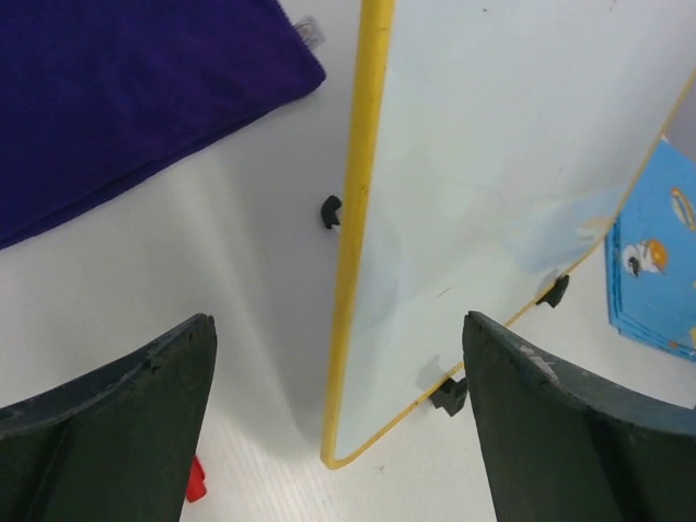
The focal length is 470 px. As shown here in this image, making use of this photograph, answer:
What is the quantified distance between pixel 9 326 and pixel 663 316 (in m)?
0.58

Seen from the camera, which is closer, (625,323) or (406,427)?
(406,427)

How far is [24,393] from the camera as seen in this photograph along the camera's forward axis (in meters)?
0.23

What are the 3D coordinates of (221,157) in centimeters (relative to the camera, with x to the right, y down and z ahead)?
(-8.6, -7.1, 32.1)

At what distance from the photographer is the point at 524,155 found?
0.690 feet

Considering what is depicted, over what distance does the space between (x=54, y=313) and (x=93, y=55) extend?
0.16 metres

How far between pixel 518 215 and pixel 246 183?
0.18 metres

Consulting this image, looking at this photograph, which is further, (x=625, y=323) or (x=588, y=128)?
(x=625, y=323)

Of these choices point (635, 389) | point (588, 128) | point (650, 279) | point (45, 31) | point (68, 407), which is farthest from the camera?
point (650, 279)

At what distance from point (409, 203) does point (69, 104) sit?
22.3 cm

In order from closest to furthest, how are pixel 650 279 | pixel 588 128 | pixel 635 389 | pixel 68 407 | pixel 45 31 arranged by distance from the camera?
pixel 68 407 → pixel 588 128 → pixel 45 31 → pixel 635 389 → pixel 650 279

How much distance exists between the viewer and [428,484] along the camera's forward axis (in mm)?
323

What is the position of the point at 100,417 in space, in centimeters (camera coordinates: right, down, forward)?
(-4.0, 2.6, 7.6)

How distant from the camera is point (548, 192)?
26.0 cm

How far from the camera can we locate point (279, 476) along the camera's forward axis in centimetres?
27.8

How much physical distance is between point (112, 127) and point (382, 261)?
8.04 inches

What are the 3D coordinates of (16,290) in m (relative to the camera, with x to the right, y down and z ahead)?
(-0.172, 0.015, 0.241)

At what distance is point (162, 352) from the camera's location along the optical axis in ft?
0.35

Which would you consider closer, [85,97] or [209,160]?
[85,97]

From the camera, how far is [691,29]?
11.11 inches

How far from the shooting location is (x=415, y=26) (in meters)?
0.12

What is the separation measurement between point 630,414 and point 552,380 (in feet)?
0.06

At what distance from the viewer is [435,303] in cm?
23.0
